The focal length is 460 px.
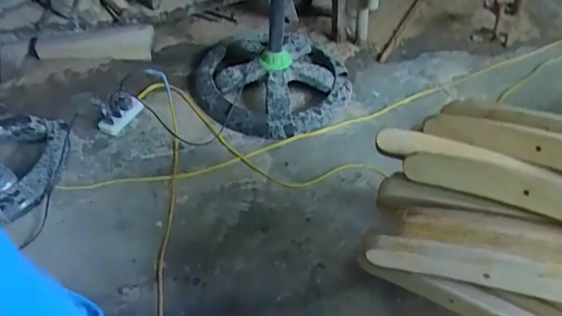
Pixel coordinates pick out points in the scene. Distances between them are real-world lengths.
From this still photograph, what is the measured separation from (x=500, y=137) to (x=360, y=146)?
83.0 cm

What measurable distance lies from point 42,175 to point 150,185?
25.1 centimetres

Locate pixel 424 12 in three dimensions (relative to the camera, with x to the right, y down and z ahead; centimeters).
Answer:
(66.5, -67.3, 214.5)

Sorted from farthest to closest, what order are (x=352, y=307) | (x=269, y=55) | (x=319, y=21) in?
(x=319, y=21), (x=269, y=55), (x=352, y=307)

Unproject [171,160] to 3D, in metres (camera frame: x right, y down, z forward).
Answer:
(-0.304, 0.006, 1.294)

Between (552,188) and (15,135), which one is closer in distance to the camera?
(552,188)

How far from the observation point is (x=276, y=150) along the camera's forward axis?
1343 mm

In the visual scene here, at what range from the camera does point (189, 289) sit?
101.7cm

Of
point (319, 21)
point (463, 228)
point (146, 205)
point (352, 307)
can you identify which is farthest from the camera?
point (319, 21)

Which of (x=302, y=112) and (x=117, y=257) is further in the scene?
(x=302, y=112)

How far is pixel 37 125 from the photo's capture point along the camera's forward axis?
1.197 m

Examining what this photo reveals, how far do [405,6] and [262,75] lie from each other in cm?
83.7

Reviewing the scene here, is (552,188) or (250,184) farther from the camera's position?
(250,184)

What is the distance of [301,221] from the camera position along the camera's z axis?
1.164 meters

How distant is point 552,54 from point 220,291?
5.278ft

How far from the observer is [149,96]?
5.000ft

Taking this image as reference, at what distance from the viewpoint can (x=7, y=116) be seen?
129.2 cm

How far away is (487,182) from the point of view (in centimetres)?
58.7

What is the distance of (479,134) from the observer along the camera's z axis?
64.2 cm

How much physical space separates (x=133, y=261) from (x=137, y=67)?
23.61 inches

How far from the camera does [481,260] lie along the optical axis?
1.790ft

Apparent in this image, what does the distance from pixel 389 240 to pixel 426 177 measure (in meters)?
0.102

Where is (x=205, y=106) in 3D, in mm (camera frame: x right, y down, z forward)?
(-225, -154, 1389)
